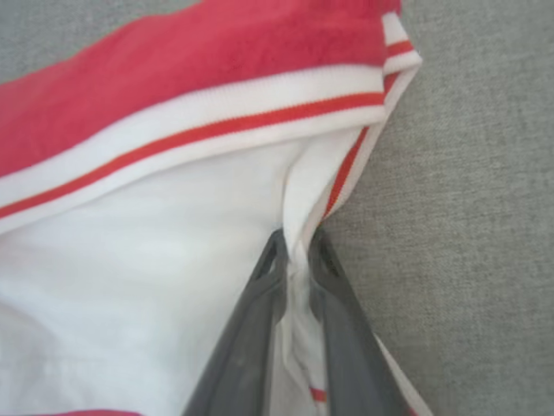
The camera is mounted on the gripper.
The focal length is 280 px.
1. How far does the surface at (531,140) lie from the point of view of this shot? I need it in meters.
0.081 m
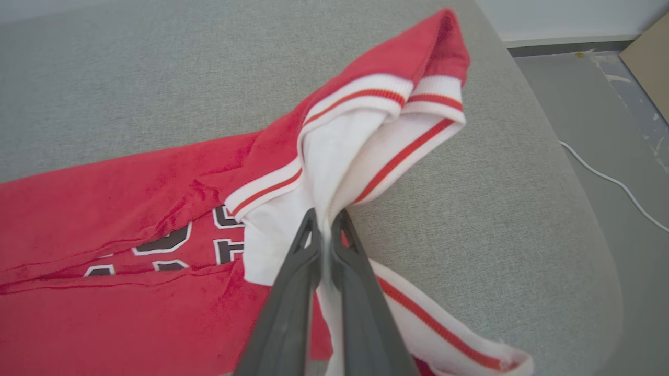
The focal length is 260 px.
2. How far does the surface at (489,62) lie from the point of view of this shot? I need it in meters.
0.269 m
